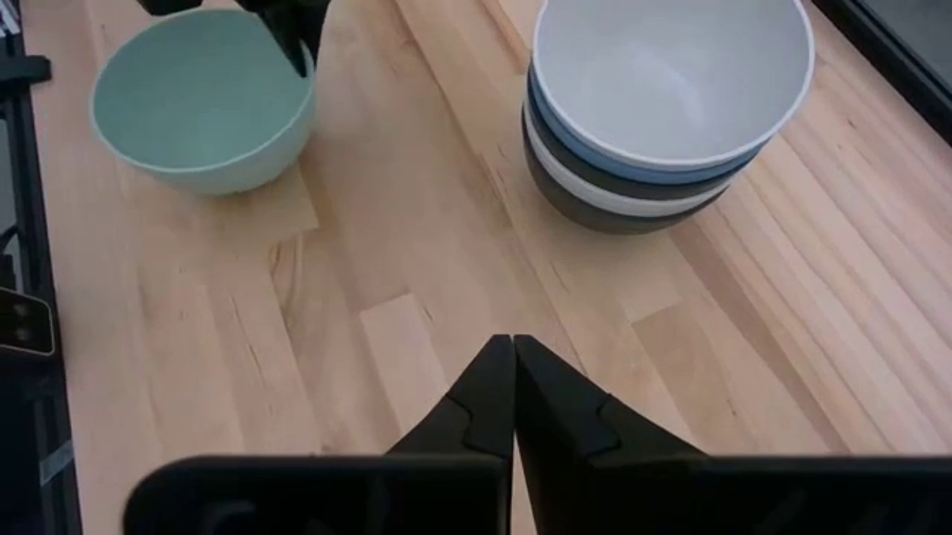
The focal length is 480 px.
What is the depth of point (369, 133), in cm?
40.9
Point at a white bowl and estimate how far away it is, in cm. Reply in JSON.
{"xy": [673, 75], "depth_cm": 32.0}
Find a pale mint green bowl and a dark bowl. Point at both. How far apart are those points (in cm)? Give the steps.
Pale mint green bowl: at (203, 97), depth ≈ 36.5 cm
Dark bowl: at (606, 222), depth ≈ 31.4 cm
Gap across the image ≈ 30.9 cm
Depth gap = 36.5 − 31.4 = 5.1 cm
Total distance = √(gap across the image² + depth gap²) = √(30.9² + 5.1²) = 31.3 cm
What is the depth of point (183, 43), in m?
0.346
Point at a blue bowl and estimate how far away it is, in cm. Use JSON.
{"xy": [635, 173], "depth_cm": 25.9}
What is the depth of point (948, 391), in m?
0.338
